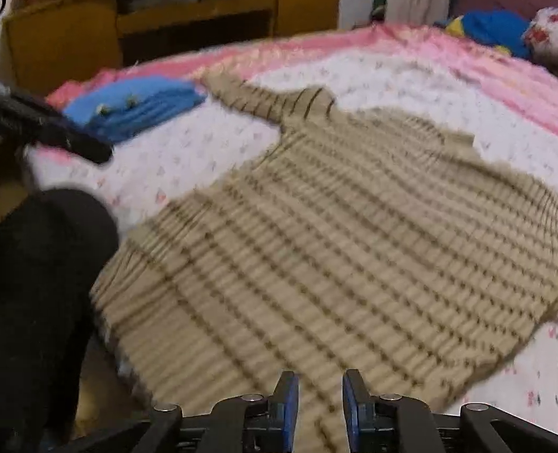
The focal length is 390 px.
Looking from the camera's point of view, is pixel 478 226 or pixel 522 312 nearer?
pixel 522 312

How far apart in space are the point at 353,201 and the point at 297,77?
43.9 centimetres

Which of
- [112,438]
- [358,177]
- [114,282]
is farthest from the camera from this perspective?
[358,177]

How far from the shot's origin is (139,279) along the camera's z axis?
340mm

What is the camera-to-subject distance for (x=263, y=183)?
0.427m

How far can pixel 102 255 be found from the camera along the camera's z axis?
0.363 meters

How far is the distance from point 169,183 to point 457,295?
1.101 feet

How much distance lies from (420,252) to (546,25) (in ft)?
5.710

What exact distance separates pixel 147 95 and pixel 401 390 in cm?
54.1

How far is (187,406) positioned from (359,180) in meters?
0.286

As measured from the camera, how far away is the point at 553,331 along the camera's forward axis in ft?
0.914

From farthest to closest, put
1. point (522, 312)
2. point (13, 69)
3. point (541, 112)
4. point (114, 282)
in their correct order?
point (13, 69)
point (541, 112)
point (114, 282)
point (522, 312)

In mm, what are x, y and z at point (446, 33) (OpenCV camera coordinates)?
(598, -751, 1277)

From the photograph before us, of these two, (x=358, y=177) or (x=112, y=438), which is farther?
(x=358, y=177)

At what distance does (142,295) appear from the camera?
0.325 meters

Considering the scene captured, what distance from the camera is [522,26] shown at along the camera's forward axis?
1604 mm

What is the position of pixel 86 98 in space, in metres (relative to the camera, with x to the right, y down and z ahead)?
(-0.319, -0.218, 0.578)

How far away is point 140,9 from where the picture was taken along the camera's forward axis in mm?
1150

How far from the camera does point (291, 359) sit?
0.268 meters

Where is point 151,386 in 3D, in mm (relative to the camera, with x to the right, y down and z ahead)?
(-94, 111, 258)

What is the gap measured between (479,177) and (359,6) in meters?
2.416

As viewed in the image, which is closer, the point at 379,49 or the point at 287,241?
the point at 287,241

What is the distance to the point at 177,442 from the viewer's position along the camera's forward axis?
0.249ft
